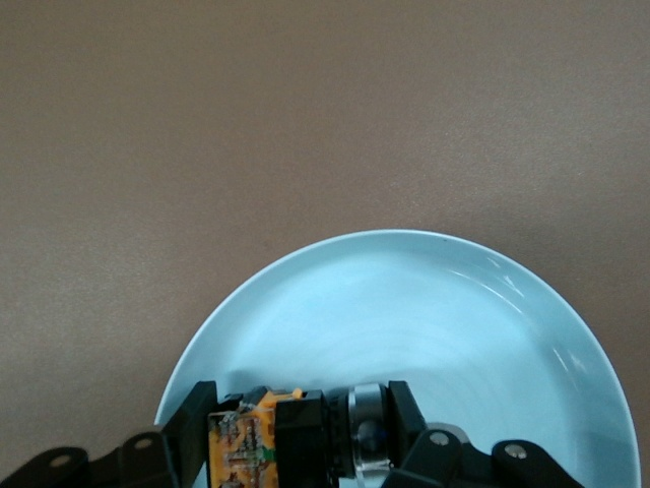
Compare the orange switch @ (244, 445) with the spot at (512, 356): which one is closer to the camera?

The orange switch @ (244, 445)

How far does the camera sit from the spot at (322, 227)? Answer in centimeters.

17.1 cm

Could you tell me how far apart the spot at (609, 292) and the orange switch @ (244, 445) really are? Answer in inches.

6.5 in

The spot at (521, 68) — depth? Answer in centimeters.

18.0 cm

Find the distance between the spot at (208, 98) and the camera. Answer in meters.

0.174 m

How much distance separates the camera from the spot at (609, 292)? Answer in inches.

6.8 in

